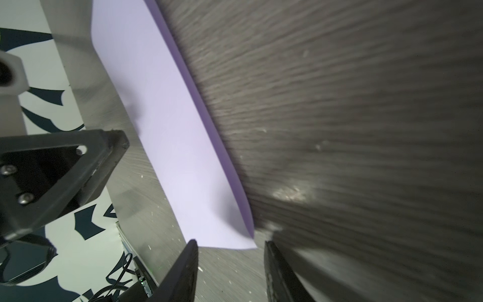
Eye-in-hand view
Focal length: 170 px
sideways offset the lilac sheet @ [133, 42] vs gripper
It comes to 67 millimeters to the left.
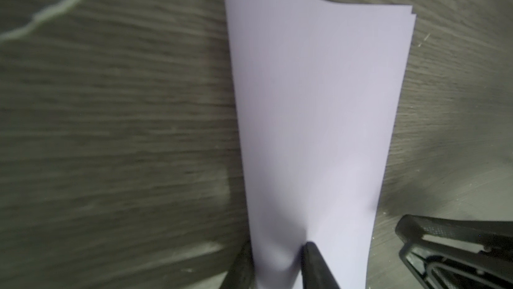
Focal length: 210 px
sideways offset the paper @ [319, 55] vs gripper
It comes to 17 millimeters to the right.
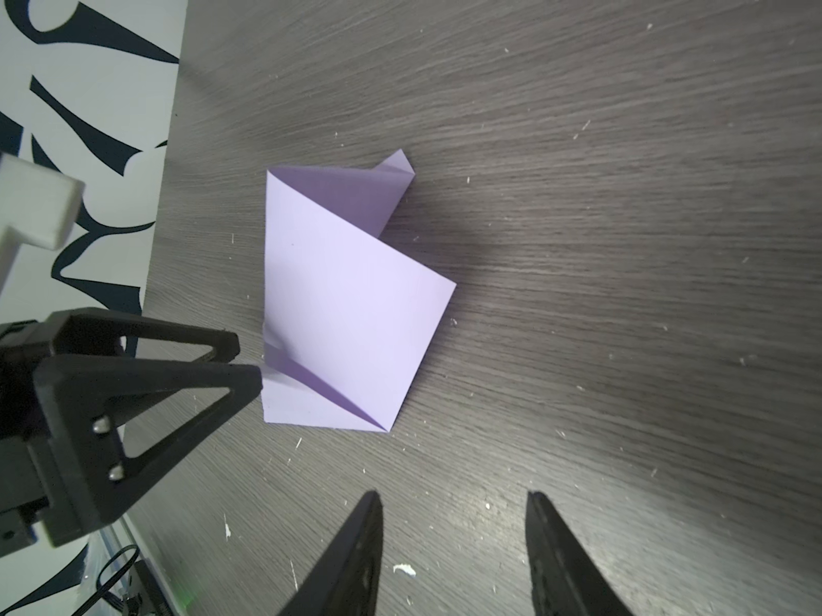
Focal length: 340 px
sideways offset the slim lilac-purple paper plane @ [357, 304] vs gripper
It comes to 46 millimeters to the left.
